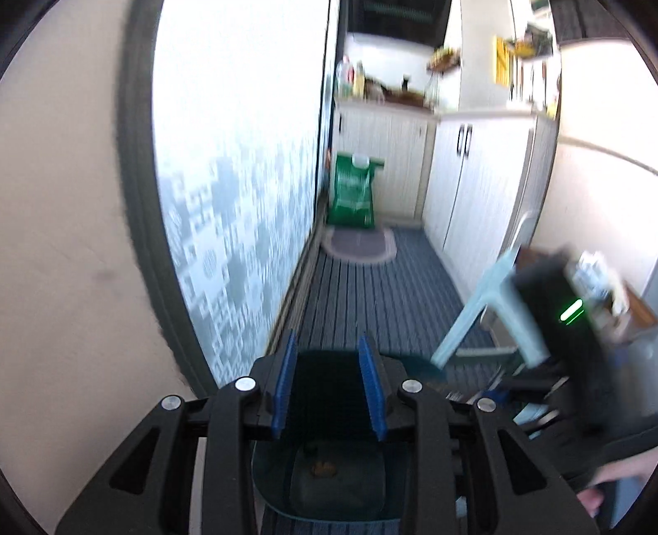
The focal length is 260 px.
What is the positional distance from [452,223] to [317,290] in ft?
2.190

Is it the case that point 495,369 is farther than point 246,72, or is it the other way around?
point 495,369

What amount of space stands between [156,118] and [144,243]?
86 millimetres

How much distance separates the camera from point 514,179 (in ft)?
1.825

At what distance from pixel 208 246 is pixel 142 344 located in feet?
0.497

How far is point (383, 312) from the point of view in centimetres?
82.7

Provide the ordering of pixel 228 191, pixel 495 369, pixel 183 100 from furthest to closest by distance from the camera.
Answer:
pixel 495 369
pixel 228 191
pixel 183 100

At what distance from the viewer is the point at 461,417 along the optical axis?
6.4cm

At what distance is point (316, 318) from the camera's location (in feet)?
2.570

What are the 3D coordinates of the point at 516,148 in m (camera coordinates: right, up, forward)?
(0.539, 0.346, 0.526)

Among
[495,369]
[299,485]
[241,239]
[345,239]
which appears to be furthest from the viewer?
[345,239]

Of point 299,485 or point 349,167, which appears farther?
point 349,167

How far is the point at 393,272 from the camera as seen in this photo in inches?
41.37

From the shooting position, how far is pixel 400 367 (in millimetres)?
92

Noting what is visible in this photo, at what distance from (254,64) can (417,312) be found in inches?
32.80

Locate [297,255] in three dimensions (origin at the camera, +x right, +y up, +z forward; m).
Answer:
(-0.094, 0.036, 0.751)

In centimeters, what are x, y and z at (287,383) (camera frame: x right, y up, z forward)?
(-1.5, -4.2, 8.5)

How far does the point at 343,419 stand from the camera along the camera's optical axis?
40.3 cm

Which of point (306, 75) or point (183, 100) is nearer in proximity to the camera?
point (183, 100)

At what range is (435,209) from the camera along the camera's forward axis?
4.089 ft

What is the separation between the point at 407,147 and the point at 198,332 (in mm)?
1424

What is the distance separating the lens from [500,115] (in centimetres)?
58.7

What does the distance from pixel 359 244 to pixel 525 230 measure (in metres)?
0.799
